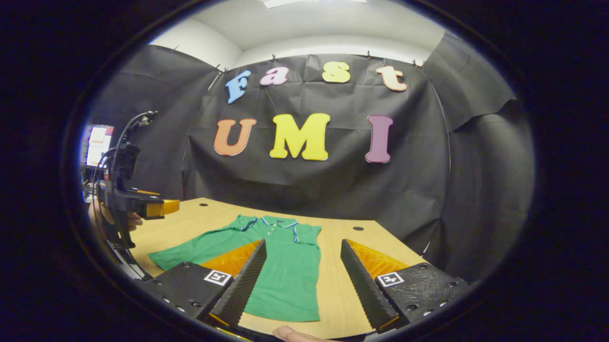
Which is more close to camera, point (306, 122) or the shirt at pixel (280, 266)? The shirt at pixel (280, 266)
Who is nearer to the camera, point (189, 122) or point (273, 280)? Point (273, 280)
I'd like the distance from the camera to point (385, 190). No need to be exact. 779mm
